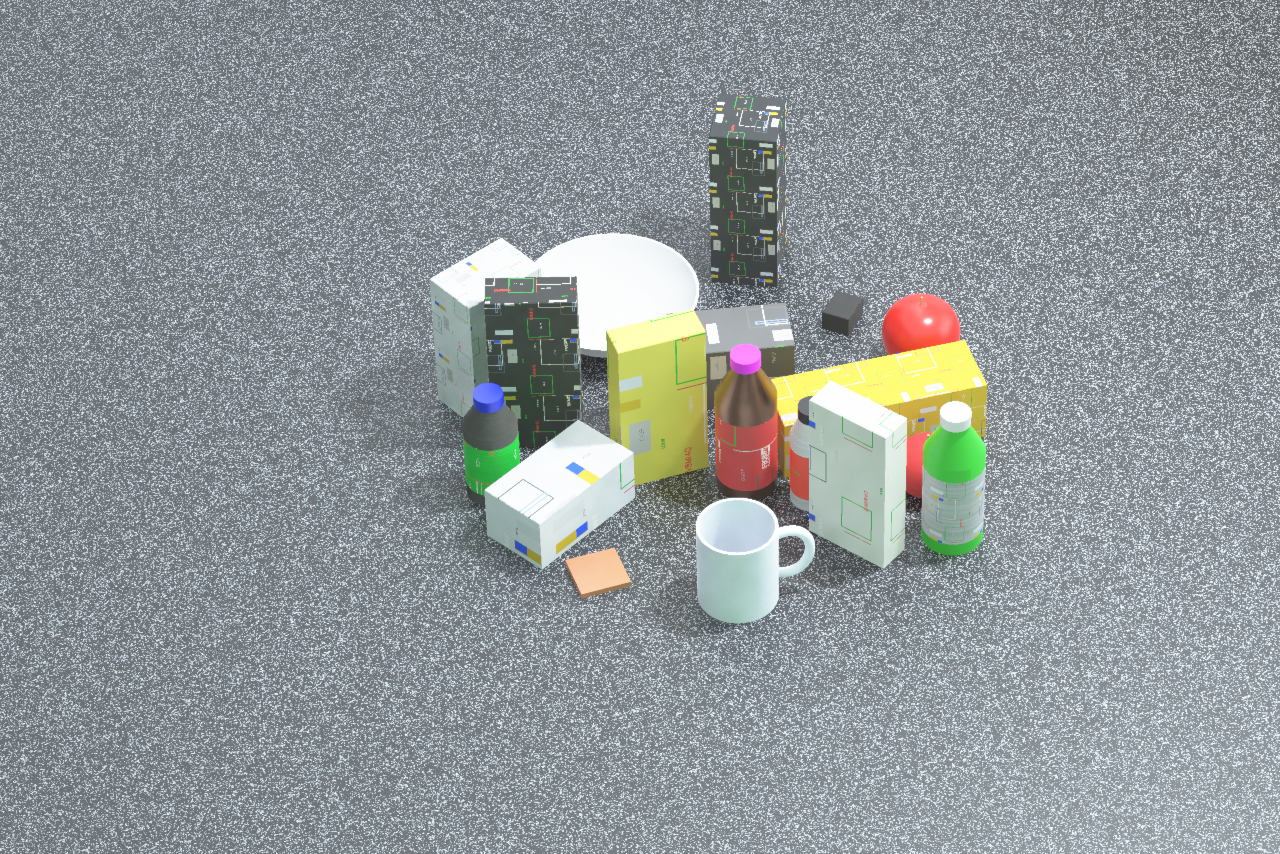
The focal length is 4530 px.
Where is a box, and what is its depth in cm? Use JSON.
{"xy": [659, 394], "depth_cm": 445.7}
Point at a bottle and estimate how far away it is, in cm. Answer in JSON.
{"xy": [746, 428], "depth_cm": 444.0}
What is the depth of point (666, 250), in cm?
473.0
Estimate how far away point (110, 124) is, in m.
4.975
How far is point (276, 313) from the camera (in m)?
4.736
